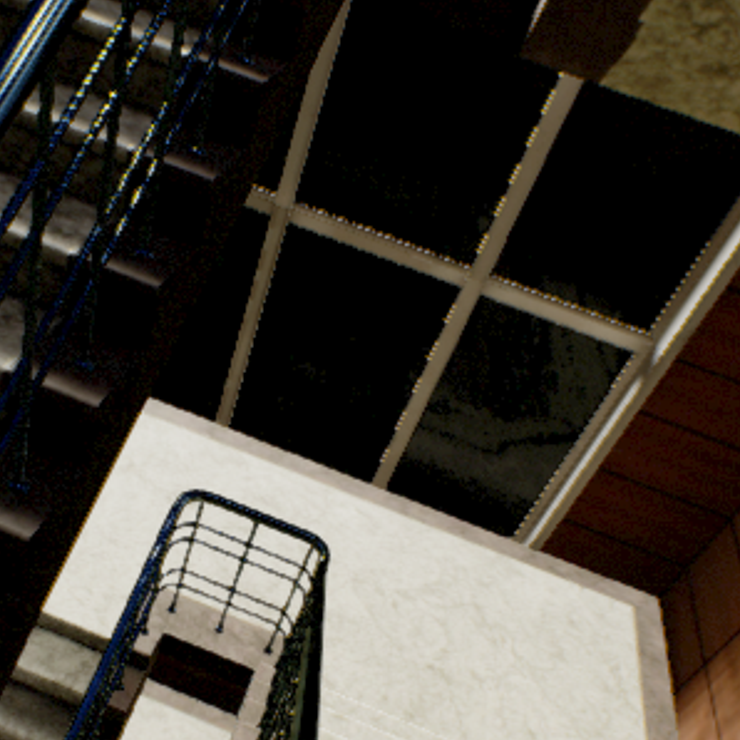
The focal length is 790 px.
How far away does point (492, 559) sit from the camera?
20.0 feet

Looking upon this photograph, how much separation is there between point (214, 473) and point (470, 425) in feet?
6.40

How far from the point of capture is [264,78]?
2.30 m

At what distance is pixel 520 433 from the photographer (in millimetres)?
6165

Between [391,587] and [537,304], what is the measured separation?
2120 millimetres

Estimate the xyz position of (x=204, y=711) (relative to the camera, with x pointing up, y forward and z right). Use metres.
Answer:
(-3.66, 7.85, -1.75)

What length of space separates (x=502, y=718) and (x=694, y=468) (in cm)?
225

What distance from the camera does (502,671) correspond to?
5.11 meters

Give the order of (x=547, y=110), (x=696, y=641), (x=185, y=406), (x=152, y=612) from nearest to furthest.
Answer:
(x=152, y=612) → (x=547, y=110) → (x=696, y=641) → (x=185, y=406)

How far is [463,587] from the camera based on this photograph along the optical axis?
5.69 m

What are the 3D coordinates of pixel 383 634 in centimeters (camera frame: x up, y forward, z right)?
(-173, 502, 9)

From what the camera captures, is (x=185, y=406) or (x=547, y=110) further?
(x=185, y=406)

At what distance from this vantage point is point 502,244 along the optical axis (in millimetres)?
5551

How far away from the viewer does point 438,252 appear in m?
5.69

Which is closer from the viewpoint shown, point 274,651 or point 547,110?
point 274,651

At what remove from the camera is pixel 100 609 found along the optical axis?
14.3 ft

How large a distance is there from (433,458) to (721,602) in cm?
220

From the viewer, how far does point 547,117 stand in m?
5.21

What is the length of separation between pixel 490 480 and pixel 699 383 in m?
1.57

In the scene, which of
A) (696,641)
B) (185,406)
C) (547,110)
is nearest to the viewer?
(547,110)

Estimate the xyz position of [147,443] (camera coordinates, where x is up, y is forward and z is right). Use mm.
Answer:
(-563, 5840, -1683)

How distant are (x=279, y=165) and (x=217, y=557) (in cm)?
262
